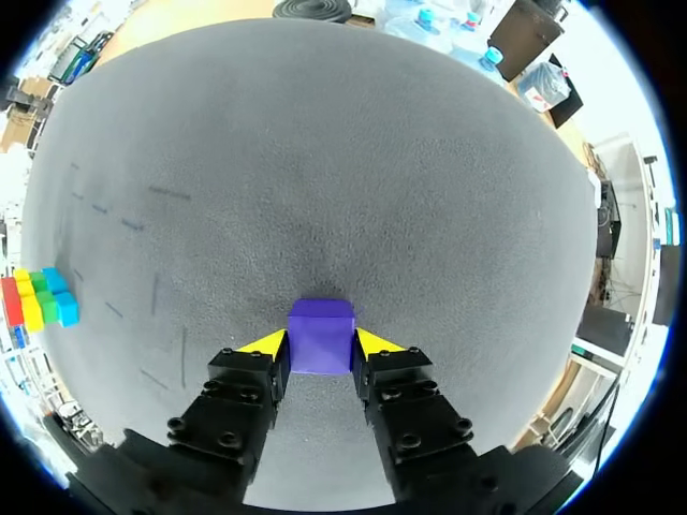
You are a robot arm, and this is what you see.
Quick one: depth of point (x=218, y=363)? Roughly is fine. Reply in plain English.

The depth of point (x=218, y=363) is 7 centimeters.

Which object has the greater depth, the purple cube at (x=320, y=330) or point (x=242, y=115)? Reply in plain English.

In this photo, of the purple cube at (x=320, y=330) and point (x=242, y=115), the more distant one is point (x=242, y=115).

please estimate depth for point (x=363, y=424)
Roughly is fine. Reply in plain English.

Point (x=363, y=424) has a depth from the camera of 13 centimeters.

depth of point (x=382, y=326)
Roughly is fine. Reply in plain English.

The image puts point (x=382, y=326) at a depth of 13 centimeters.

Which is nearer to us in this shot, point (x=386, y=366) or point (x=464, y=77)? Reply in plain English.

Between point (x=386, y=366) and point (x=464, y=77), the one that comes first in depth is point (x=386, y=366).

